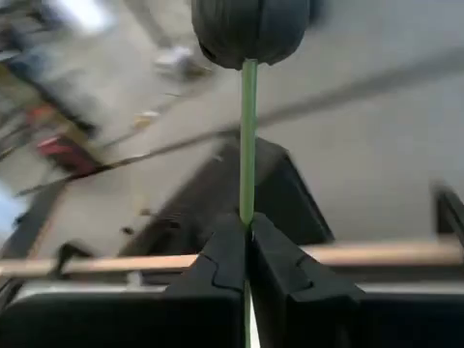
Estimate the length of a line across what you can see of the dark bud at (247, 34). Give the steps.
True span ≈ 3.4 cm
Opposite edges: (197, 34), (303, 34)
Span in pixels = 303 − 197 = 106 px
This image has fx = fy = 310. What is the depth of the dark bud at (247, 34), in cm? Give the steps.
Depth = focal length × true span / span in pixels = 310 × 3.4 / 106 = 9.9 cm
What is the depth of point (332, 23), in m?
2.190
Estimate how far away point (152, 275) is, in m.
0.453
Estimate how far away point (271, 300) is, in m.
0.072
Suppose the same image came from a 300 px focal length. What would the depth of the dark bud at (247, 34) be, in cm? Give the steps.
Depth = focal length × true span / span in pixels = 300 × 3.4 / 106 = 9.6 cm
